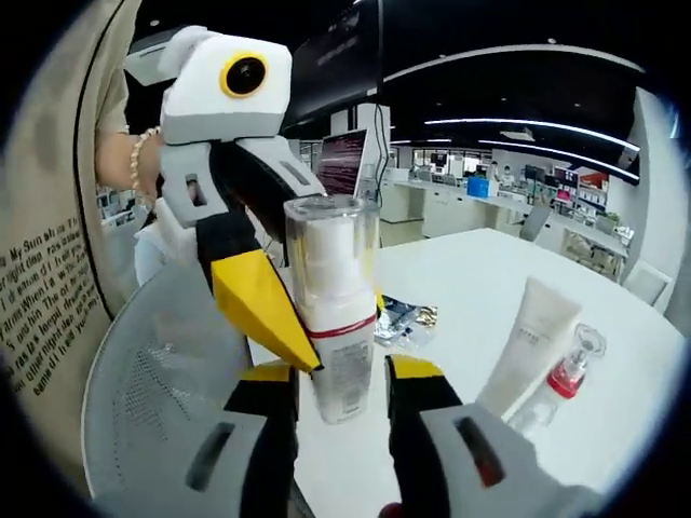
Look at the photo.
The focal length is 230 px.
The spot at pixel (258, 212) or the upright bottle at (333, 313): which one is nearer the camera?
upright bottle at (333, 313)
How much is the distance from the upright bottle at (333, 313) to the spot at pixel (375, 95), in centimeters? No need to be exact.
48
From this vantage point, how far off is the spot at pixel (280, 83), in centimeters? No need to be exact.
10
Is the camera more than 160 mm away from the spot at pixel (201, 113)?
no
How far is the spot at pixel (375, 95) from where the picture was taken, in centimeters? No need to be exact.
39
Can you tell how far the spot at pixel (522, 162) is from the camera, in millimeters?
3712
